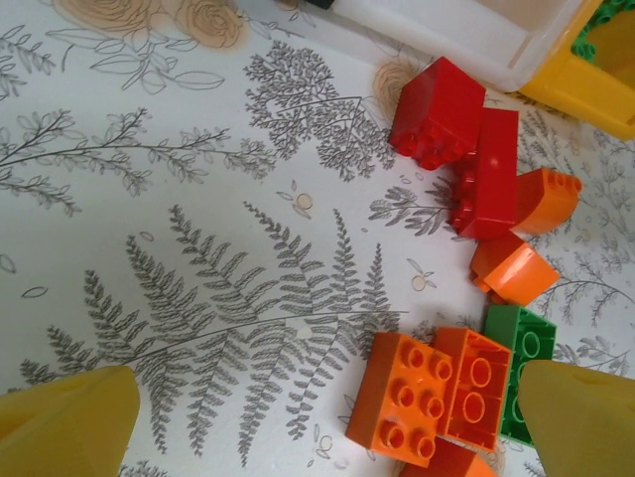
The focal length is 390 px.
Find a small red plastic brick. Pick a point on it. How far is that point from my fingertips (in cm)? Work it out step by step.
Where the fingertips would meet: pixel (328, 380), depth ≈ 9.4 cm
Small red plastic brick: pixel (440, 108), depth ≈ 18.2 cm
Forward = object depth - fingertip depth = 18.2 - 9.4 = 8.8 cm
Right of the fingertips ≈ 5.4 cm
Down from the fingertips ≈ -9.6 cm
Straight-line distance = √(forward² + right² + down²) = √(8.8² + 5.4² + (-9.6)²) = 14.1 cm
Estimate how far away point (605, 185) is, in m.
0.30
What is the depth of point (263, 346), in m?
0.16
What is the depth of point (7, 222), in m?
0.13
